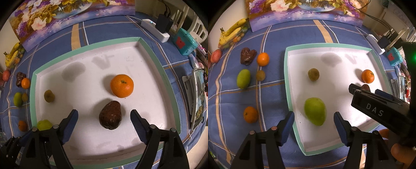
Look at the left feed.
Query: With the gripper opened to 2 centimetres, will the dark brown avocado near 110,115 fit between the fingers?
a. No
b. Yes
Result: a
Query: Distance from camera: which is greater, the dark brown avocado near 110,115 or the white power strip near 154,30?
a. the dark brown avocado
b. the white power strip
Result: b
